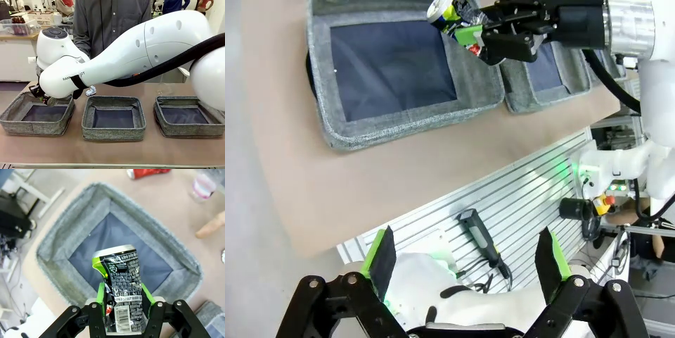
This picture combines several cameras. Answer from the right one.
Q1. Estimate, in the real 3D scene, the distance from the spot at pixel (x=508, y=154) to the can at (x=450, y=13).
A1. The vector from the spot at pixel (x=508, y=154) to the can at (x=450, y=13) has a length of 37.9 cm.

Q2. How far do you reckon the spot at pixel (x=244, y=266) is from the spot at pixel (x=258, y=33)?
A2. The spot at pixel (x=258, y=33) lies at a distance from the spot at pixel (x=244, y=266) of about 97.1 cm.

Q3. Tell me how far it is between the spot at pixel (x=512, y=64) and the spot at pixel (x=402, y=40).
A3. Measured point to point, the spot at pixel (x=512, y=64) and the spot at pixel (x=402, y=40) are 22.1 cm apart.

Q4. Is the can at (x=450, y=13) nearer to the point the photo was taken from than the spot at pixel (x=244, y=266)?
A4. Yes

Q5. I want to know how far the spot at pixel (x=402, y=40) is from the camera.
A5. In this image, the depth of the spot at pixel (x=402, y=40) is roughly 41.2 cm.

